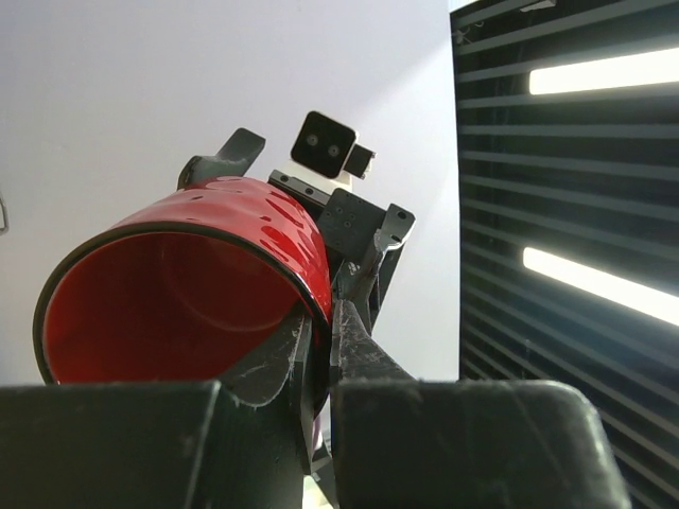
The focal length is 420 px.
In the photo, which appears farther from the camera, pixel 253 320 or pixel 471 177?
pixel 471 177

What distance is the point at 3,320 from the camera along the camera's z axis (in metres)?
0.683

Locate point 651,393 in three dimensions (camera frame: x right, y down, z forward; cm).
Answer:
(146.1, 63.0, 193.9)

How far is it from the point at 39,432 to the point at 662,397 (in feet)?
8.059

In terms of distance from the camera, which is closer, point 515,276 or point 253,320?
point 253,320

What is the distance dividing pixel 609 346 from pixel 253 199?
2464 mm

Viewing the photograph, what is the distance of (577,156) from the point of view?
2086mm

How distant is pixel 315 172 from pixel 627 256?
2136 millimetres

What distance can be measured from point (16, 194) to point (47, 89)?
171 millimetres

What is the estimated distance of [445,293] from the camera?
1.013 m

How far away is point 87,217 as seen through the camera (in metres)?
0.695

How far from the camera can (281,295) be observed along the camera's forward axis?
201mm

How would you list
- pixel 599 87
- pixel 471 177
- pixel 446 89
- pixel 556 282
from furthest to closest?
1. pixel 471 177
2. pixel 556 282
3. pixel 599 87
4. pixel 446 89

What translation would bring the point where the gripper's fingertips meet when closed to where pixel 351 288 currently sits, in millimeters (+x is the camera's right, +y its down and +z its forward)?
(10, -2, 57)

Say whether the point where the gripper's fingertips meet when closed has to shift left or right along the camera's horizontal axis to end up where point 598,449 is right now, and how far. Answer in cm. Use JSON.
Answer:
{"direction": "right", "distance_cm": 2.5}

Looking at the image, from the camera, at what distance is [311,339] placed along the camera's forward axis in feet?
0.367

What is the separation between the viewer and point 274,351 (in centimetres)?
9.4

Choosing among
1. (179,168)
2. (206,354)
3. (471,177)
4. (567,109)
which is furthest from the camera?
(471,177)

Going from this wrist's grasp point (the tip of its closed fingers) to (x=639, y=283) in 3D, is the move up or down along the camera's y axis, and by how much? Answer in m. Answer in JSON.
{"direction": "down", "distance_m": 0.092}

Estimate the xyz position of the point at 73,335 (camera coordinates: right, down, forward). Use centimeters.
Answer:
(-9.2, 2.6, 14.1)

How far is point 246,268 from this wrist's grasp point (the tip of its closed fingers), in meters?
0.064

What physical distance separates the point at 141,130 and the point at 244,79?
7.79 inches

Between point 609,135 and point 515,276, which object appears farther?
point 515,276

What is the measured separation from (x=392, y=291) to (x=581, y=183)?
5.476 ft

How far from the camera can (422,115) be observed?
869mm

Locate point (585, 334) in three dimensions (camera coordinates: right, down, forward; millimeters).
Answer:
(1326, 405, 2251)

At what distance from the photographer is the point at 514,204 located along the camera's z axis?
2574 millimetres
